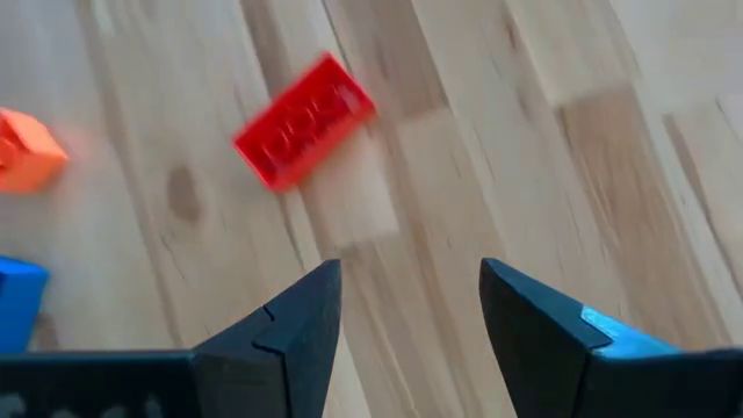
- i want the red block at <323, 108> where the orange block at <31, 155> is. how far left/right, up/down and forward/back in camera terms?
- 16.0 cm left, then 1.8 cm down, then 2.3 cm forward
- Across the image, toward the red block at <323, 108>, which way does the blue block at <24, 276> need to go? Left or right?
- Right
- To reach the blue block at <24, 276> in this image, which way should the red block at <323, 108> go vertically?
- Down
